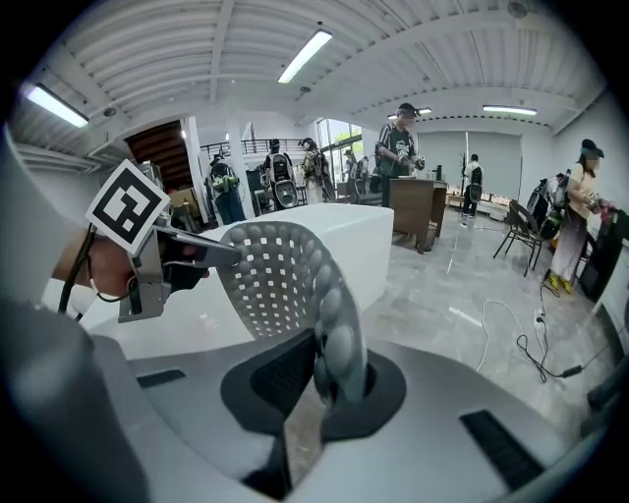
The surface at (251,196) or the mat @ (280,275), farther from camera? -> The surface at (251,196).
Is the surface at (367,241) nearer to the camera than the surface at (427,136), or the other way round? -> The surface at (367,241).
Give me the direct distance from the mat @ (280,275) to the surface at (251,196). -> Approx. 3.15 m.
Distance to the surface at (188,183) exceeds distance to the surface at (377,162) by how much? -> Approx. 1.06 m.
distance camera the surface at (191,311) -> Approx. 0.33 m.
